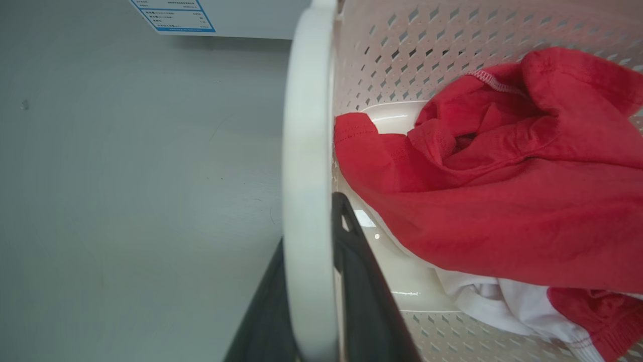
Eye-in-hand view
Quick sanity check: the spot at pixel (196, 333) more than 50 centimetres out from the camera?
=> nope
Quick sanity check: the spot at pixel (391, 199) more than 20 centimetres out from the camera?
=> nope
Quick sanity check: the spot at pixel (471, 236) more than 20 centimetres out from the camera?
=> nope
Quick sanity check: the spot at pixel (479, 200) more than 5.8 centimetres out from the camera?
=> yep
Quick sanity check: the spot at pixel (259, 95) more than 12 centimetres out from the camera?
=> yep
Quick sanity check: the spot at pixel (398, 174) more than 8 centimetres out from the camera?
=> yep
